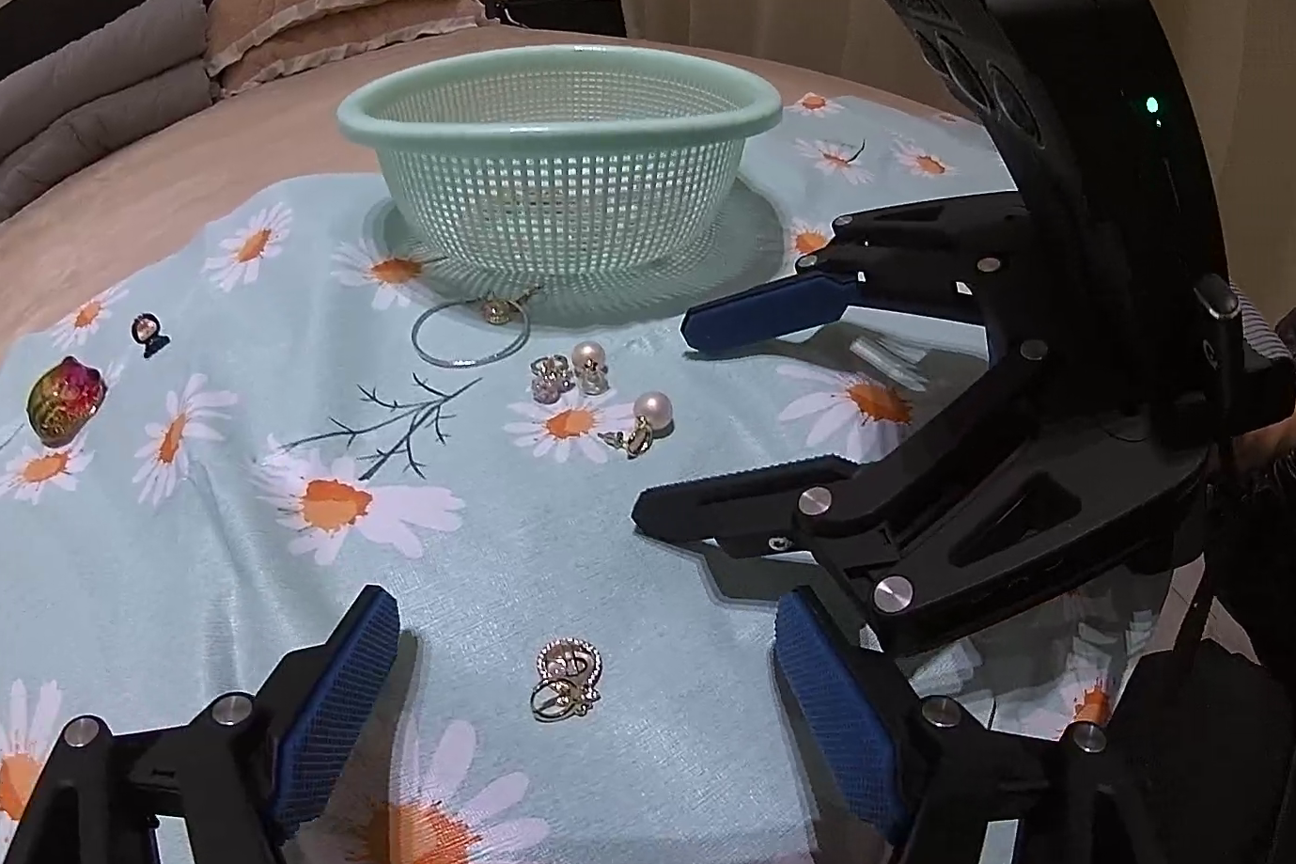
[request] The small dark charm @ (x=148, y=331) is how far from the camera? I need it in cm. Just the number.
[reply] 21
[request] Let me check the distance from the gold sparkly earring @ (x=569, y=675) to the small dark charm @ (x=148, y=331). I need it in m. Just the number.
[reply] 0.25
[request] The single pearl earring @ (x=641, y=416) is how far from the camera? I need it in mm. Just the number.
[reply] 176
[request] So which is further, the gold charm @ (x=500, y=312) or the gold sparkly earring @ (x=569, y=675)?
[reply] gold charm
